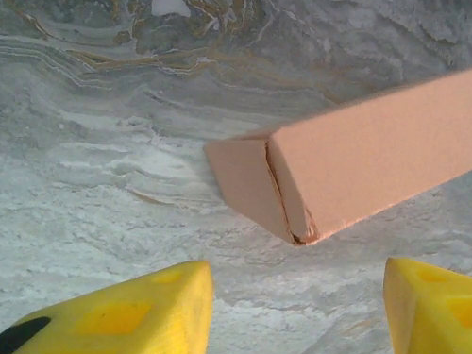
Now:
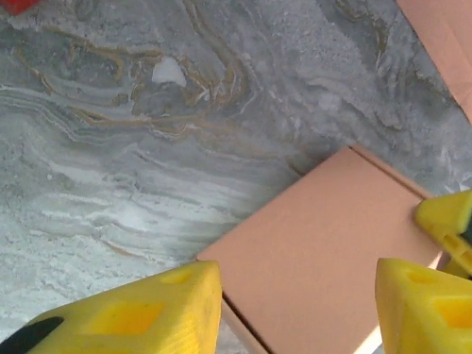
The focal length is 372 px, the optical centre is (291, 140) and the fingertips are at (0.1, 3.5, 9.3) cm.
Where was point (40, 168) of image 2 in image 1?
[50, 117]
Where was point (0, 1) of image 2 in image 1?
out of view
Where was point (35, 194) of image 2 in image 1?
[50, 145]
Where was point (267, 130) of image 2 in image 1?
[292, 56]
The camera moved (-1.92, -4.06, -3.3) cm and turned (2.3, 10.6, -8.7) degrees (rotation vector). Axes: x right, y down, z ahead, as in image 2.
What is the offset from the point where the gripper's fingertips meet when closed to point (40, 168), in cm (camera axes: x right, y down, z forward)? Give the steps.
In image 1: (50, 117)
Lens distortion: small
With the camera's turn undone = (50, 117) rotated by (-2.3, -10.6, 8.7) degrees = (-54, 82)
Shift in x = -54 - 40 = -94 px
Pixels from centre = -54 - 291 = -345 px
Depth = (focal length × move right - pixels from centre × move ahead) / shift = (372 × (-1.92) - (-345) × (-3.3)) / (-94) = (-714.24 - 1138.5) / (-94) = -1852.74 / (-94) = 19.7 cm
Right of the camera ≈ -13.5 cm
Down from the camera ≈ 1.5 cm
From the fingertips = (right, down, depth) - fingertips = (-13.5, 1.5, 19.7) - (0.1, 3.5, 9.3) = (-13.6, -2.0, 10.4) cm
Would the fingertips close on that exact spot? no
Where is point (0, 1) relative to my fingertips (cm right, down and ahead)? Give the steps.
In image 1: out of view, so can't triangulate
Depth ≈ 17.6 cm
Right of the camera ≈ -14.0 cm
Down from the camera ≈ -6.7 cm
From the fingertips = (right, down, depth) - fingertips = (-14.0, -6.7, 17.6) - (0.1, 3.5, 9.3) = (-14.1, -10.2, 8.3) cm
Would the fingertips close on that exact spot? no
